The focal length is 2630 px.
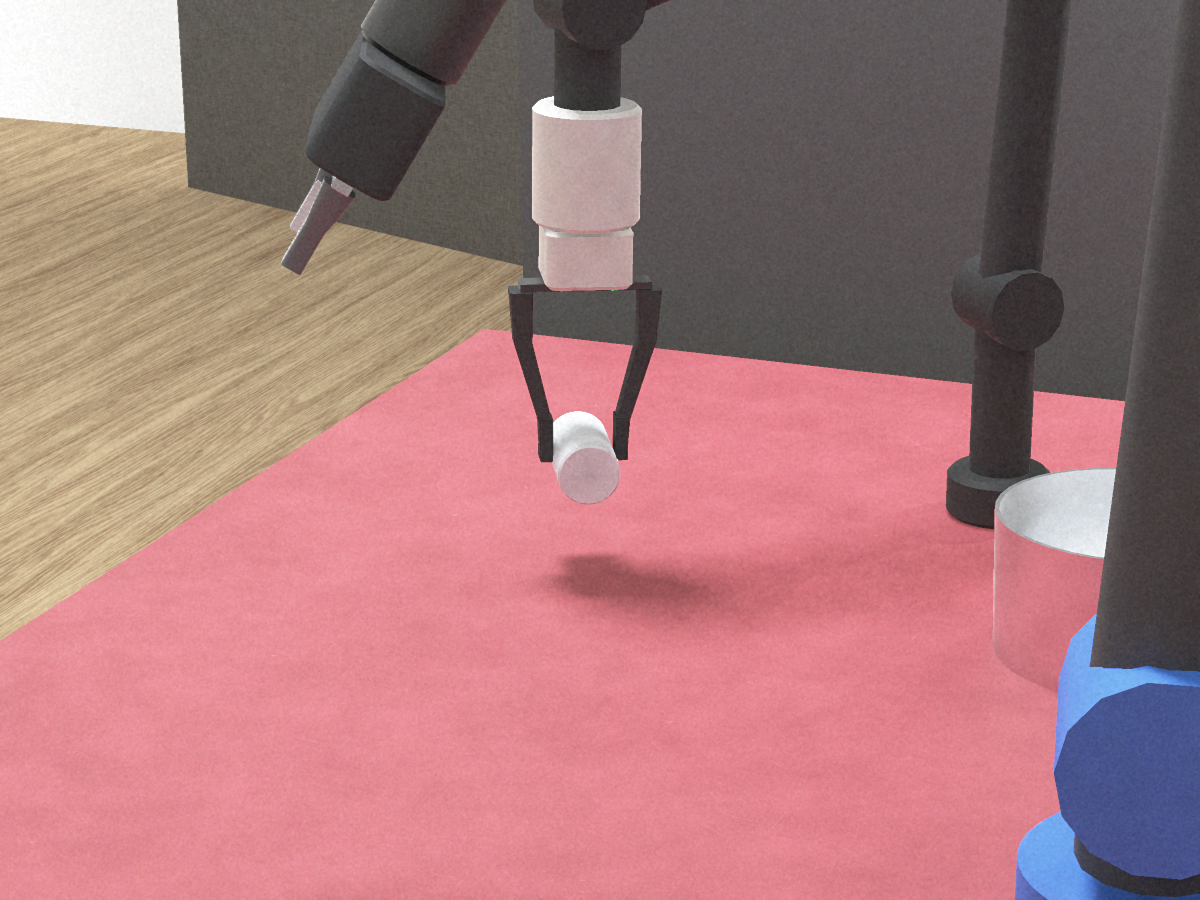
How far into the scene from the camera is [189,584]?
182.3 cm

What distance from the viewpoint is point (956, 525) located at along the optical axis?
192.0 cm

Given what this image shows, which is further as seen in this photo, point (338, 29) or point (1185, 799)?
point (338, 29)

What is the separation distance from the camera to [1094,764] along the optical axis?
1.29m

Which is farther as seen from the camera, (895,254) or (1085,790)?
(895,254)

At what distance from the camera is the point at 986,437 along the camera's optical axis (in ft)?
6.25

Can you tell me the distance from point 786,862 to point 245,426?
3562 mm

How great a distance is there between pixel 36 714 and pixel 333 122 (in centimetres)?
53.2

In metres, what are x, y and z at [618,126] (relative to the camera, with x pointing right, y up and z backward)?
(0.012, 0.210, -1.708)

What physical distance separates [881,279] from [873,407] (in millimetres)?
220

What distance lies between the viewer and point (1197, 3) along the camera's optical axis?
119.8 centimetres

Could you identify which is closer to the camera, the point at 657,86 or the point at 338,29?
the point at 657,86

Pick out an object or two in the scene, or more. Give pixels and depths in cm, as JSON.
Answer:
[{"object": "cylinder", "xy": [584, 458], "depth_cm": 177.4}]

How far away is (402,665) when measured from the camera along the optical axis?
5.548ft

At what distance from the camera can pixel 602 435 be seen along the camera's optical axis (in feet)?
5.92

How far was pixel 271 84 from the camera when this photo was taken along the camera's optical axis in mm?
6376

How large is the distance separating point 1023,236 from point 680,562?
1.095 ft

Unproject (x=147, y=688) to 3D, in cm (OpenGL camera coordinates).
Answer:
(-28.6, -15.1, -166.0)
